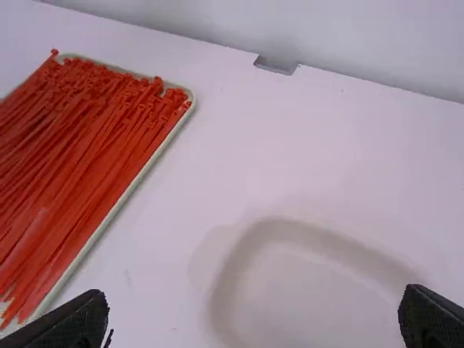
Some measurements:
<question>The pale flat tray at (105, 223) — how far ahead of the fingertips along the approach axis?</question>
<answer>About 21.3 cm.</answer>
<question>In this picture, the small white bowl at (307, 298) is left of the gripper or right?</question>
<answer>Right.</answer>
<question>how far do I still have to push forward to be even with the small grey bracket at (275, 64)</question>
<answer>About 44.6 cm.</answer>
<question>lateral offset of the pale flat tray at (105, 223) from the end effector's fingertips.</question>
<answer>16.1 cm to the left.</answer>
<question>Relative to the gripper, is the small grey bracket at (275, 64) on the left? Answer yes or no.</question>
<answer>No.</answer>
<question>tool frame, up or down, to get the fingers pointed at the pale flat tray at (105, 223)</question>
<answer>Down.</answer>
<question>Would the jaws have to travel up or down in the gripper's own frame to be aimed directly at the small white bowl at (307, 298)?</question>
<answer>Down.</answer>
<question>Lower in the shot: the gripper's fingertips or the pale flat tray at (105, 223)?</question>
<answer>The gripper's fingertips.</answer>
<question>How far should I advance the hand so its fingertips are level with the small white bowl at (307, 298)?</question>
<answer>About 14.7 cm.</answer>
